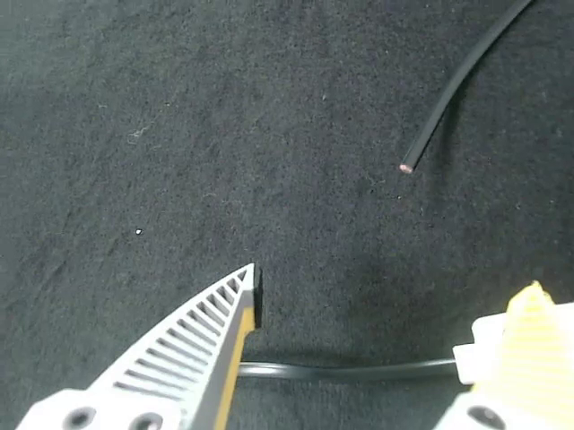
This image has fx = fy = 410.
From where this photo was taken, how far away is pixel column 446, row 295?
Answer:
14.9 centimetres
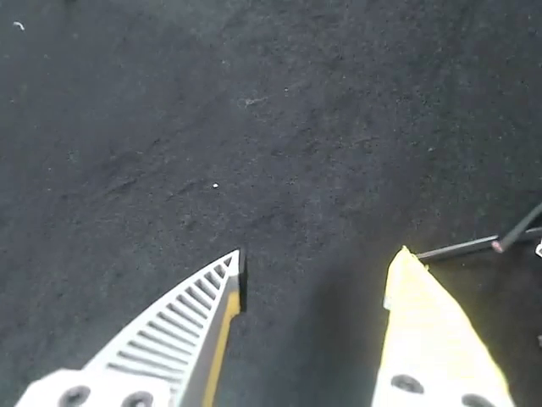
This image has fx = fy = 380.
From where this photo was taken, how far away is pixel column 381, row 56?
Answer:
20.6 centimetres
